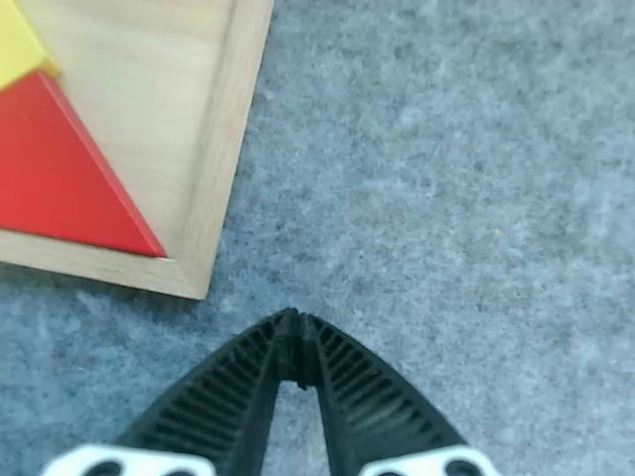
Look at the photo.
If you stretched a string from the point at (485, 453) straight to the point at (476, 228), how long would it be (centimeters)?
6.7

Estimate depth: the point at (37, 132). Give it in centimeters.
13.0

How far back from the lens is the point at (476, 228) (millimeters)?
142

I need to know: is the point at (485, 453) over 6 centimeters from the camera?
yes

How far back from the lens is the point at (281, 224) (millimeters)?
139

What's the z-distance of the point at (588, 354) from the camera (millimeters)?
137

